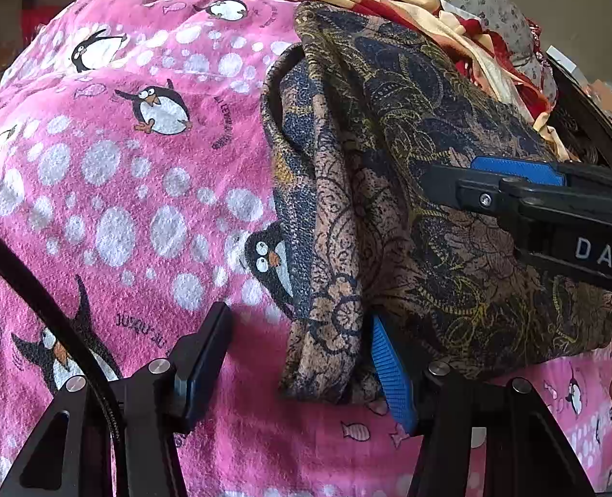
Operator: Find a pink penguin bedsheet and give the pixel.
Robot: (118,194)
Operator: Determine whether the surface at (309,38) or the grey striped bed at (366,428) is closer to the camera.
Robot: This photo doesn't show any grey striped bed.
